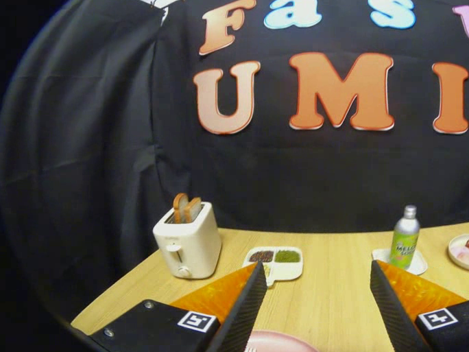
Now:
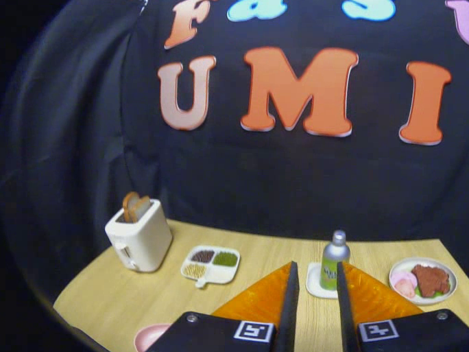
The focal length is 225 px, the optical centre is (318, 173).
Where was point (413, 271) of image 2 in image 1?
[467, 245]
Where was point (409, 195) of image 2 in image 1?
[447, 182]
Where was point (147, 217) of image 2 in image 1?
[202, 217]
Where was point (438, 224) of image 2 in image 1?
out of view
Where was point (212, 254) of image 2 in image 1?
[272, 254]
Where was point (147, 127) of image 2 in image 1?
[180, 137]
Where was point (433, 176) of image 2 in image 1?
[466, 162]
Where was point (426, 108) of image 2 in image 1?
[452, 102]
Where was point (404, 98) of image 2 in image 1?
[433, 94]
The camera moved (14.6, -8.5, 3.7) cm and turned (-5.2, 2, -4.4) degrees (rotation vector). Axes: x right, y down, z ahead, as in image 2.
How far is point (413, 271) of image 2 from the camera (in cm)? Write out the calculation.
Same point in image 1: (467, 245)
Lens distortion: too large to triangulate
Estimated depth ≈ 52.6 cm
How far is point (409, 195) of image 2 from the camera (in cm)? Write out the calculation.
Same point in image 1: (447, 182)
Lens distortion: too large to triangulate
Estimated depth ≈ 73.8 cm
